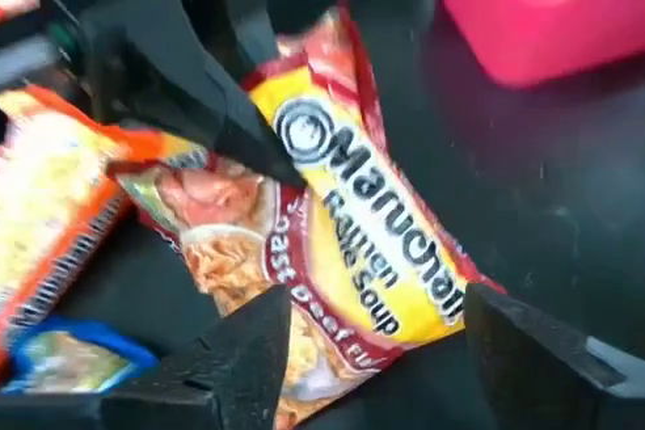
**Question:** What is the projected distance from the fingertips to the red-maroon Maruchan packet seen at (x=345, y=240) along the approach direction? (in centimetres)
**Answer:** About 4.9 cm

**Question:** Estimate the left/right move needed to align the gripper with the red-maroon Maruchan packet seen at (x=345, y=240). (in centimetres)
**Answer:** 1.3 cm to the left

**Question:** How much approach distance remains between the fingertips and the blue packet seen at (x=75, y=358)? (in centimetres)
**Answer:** About 5.0 cm

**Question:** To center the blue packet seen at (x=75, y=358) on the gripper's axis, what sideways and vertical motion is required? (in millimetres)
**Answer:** 123 mm to the left, then 53 mm down

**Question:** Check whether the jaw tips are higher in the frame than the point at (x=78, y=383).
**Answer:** Yes

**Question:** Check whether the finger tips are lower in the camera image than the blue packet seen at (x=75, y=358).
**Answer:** No

